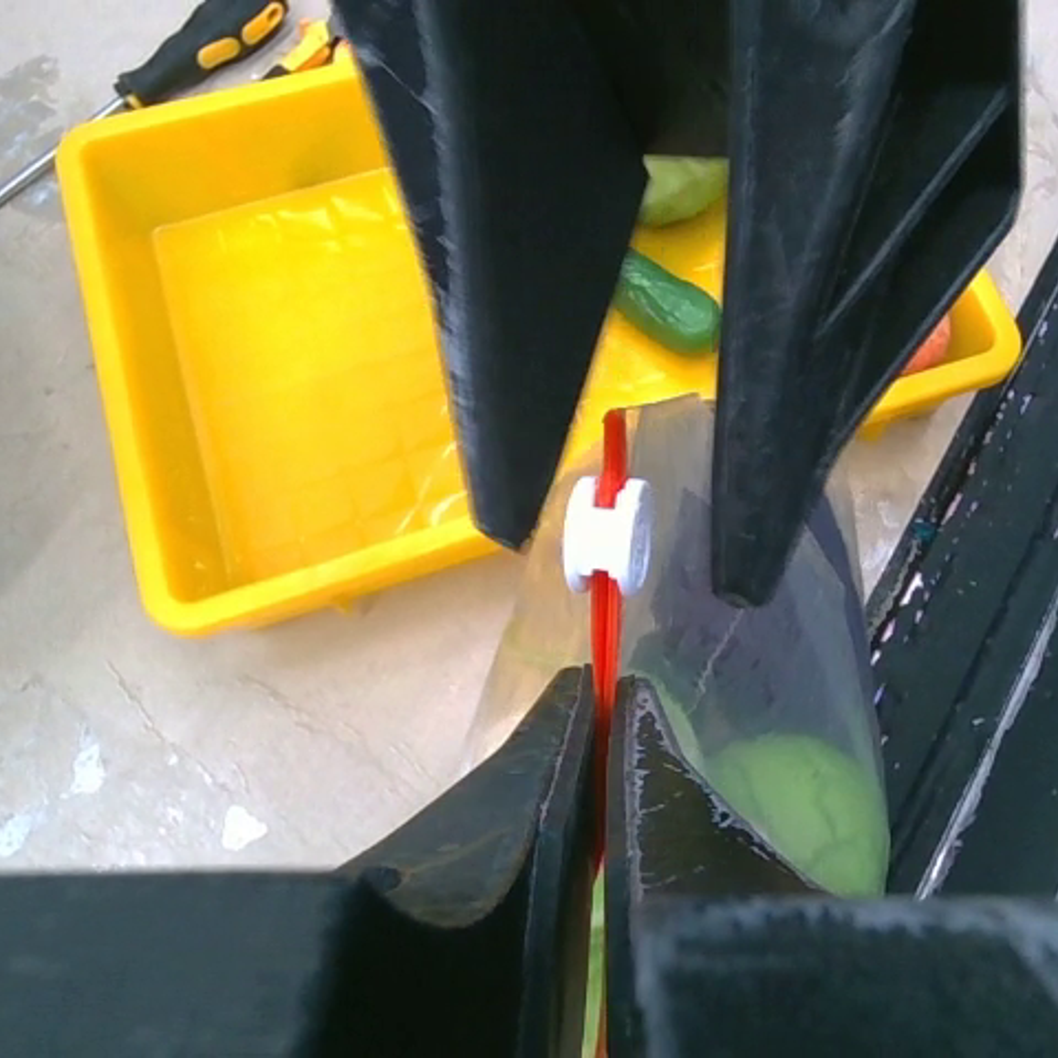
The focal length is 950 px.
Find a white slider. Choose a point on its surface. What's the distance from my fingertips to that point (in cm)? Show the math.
Where the fingertips would meet: pixel (609, 690), depth ≈ 14.8 cm
White slider: pixel (607, 534), depth ≈ 13.1 cm
Forward = object depth - fingertip depth = 13.1 - 14.8 = -1.7 cm
Right of the fingertips ≈ 0.1 cm
Down from the fingertips ≈ -2.4 cm
Straight-line distance = √(forward² + right² + down²) = √((-1.7)² + 0.1² + (-2.4)²) = 2.9 cm
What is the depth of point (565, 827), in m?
0.091
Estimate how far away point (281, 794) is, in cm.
39.2
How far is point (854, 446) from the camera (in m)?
0.457
